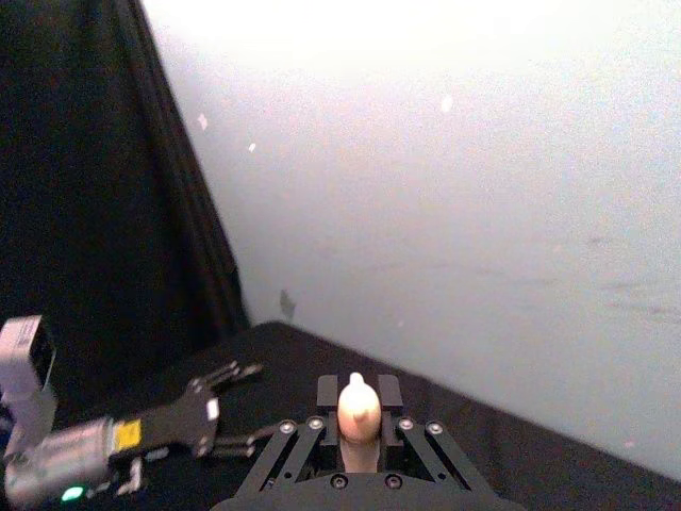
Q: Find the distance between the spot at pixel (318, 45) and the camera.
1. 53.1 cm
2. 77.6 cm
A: 1.
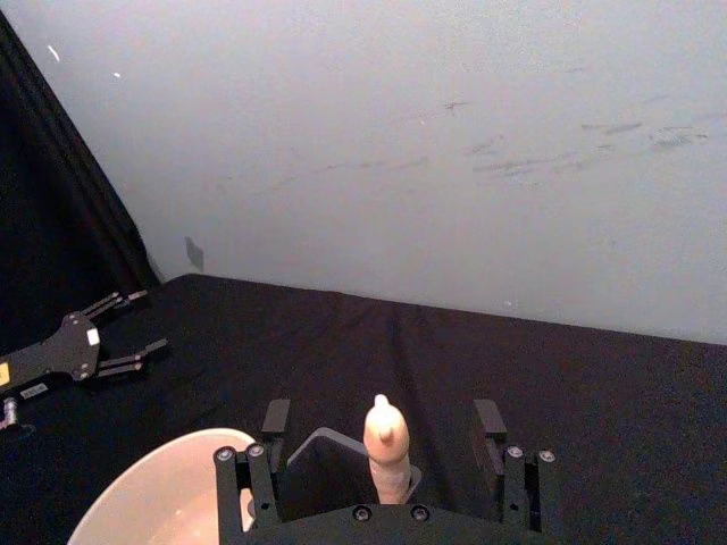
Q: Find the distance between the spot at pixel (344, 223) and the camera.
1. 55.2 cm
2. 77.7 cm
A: 1.
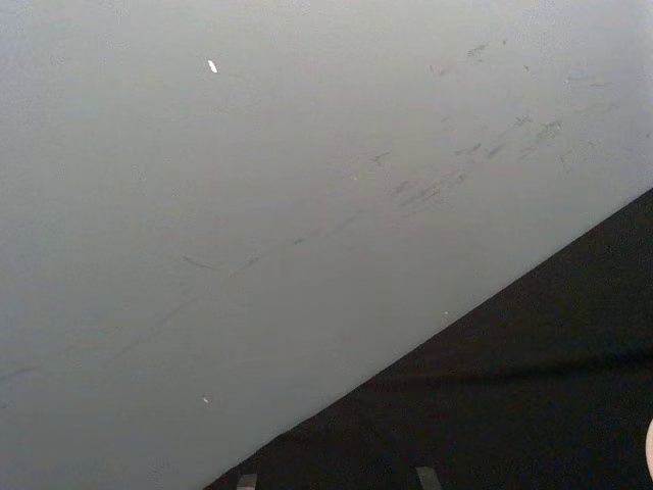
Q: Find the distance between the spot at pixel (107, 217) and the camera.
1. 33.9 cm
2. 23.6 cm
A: 1.
